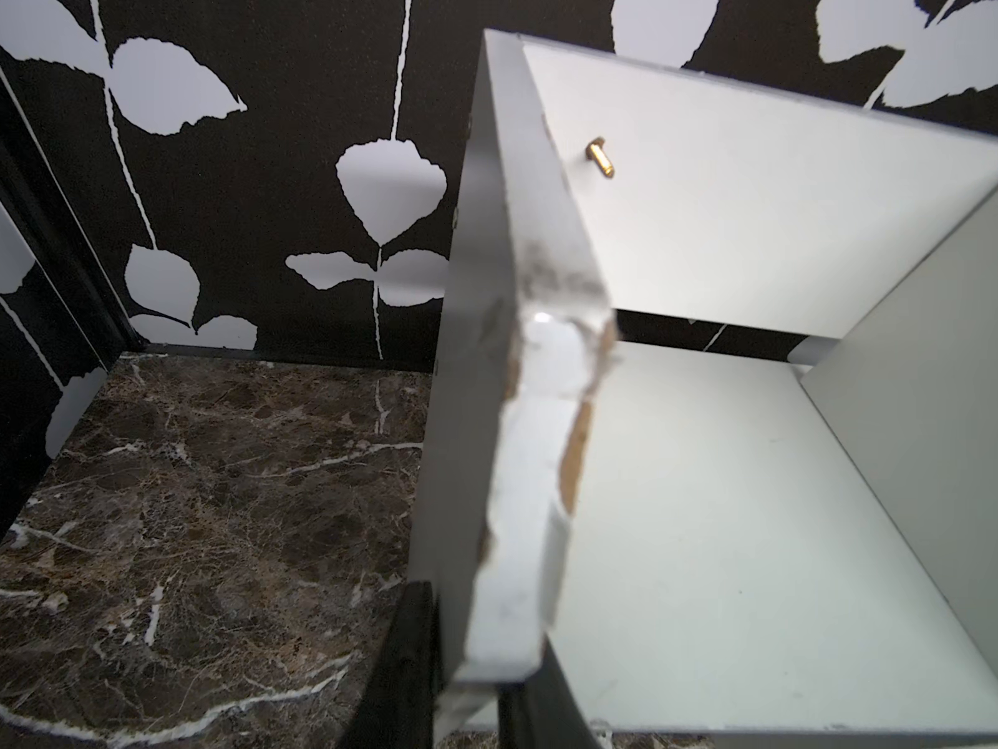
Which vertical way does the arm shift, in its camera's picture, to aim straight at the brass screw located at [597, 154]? up
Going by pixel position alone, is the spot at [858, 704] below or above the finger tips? Below.
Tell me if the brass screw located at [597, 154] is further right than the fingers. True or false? True.
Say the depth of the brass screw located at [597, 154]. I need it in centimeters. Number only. 13.6
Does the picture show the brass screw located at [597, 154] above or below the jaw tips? Above.
